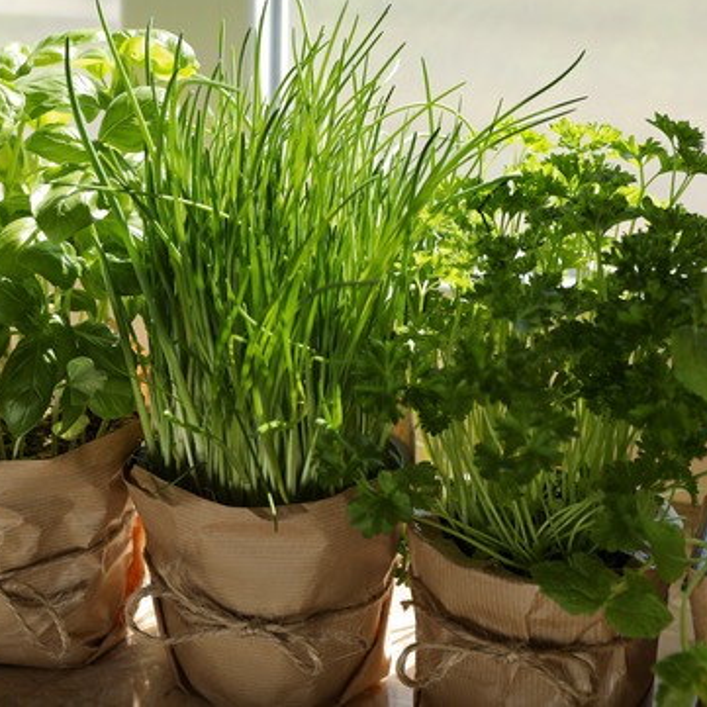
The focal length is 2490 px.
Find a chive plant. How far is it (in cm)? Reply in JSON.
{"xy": [282, 261], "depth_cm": 118.0}
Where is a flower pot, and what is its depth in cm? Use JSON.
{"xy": [20, 551], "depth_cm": 126.6}
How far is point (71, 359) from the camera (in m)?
1.215
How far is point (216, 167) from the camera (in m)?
1.182
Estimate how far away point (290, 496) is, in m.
1.211
